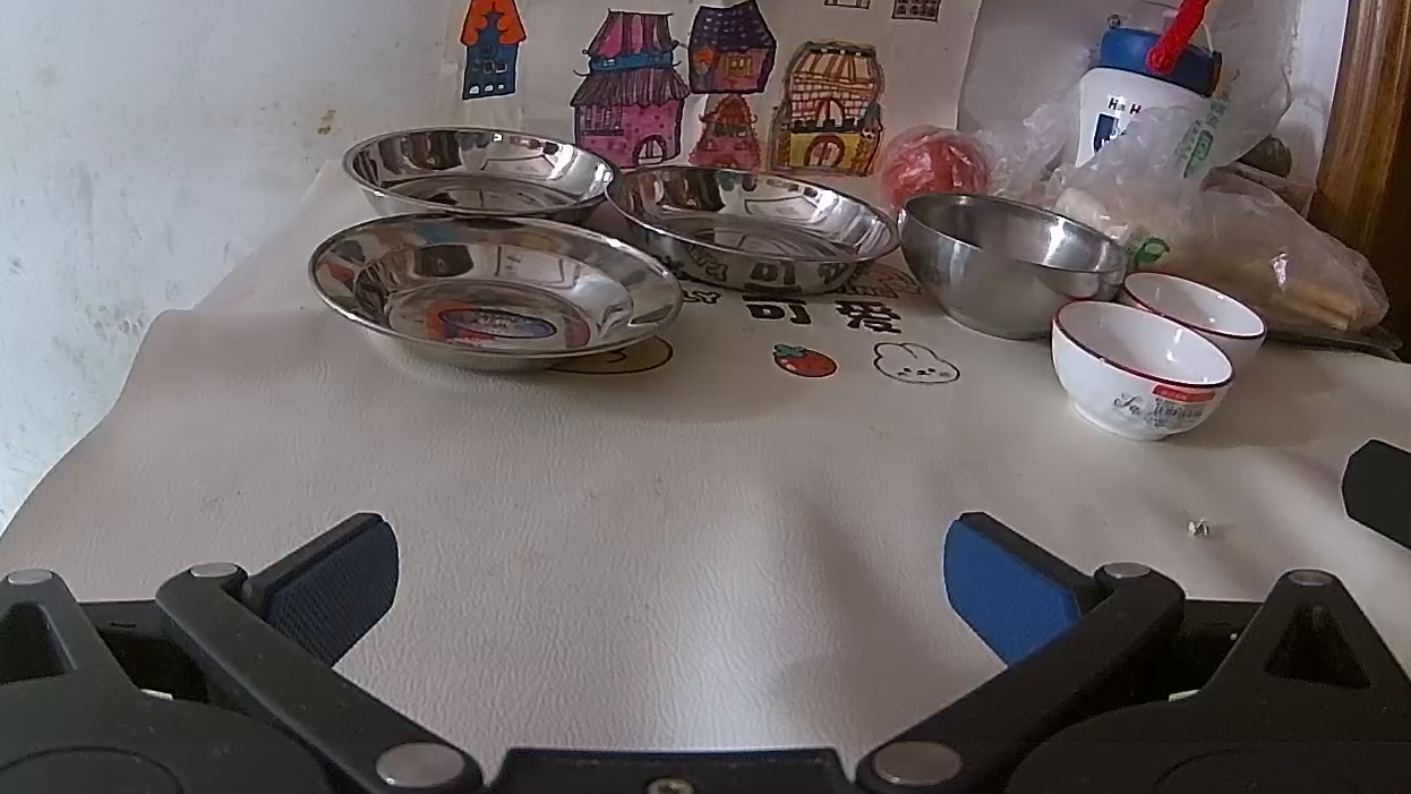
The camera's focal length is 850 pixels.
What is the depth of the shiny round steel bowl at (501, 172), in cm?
49.0
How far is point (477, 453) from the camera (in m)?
0.262
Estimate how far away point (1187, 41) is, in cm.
48.2
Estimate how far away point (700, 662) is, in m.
0.190
